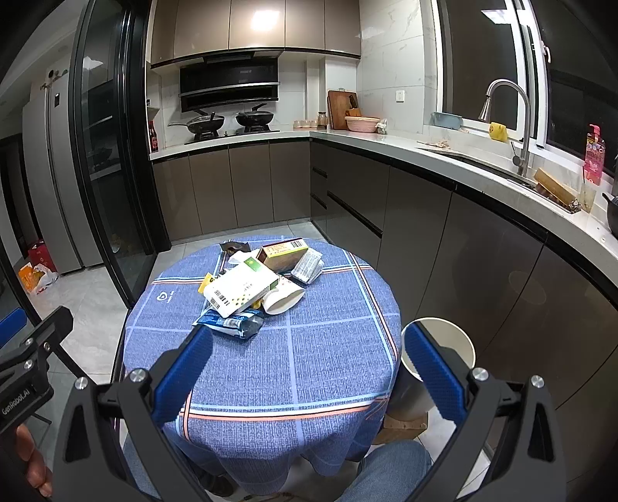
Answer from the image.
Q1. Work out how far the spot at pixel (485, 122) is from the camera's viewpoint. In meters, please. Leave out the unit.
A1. 0.867

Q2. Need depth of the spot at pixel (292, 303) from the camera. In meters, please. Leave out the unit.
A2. 0.424

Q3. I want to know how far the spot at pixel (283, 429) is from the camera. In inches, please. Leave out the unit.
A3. 9.2

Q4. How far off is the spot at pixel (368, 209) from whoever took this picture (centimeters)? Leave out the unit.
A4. 109.3

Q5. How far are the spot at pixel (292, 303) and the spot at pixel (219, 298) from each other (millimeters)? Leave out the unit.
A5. 130

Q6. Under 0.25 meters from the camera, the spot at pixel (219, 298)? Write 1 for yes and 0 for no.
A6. 0

